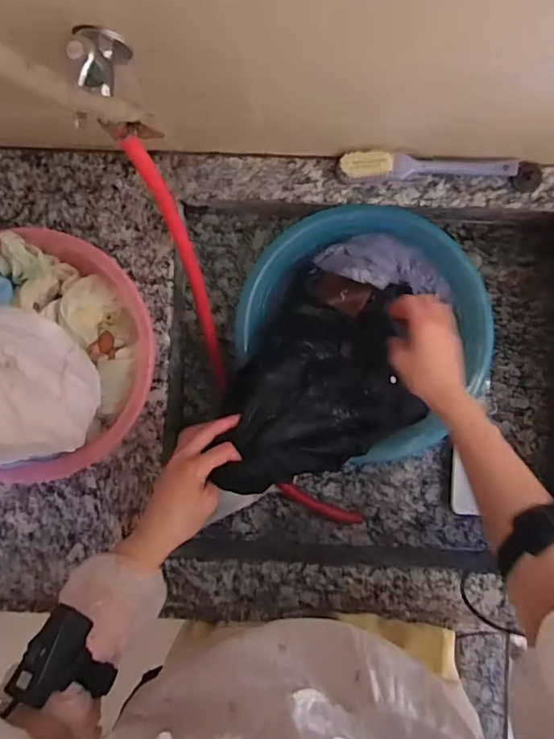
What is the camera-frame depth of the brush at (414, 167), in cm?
66.2
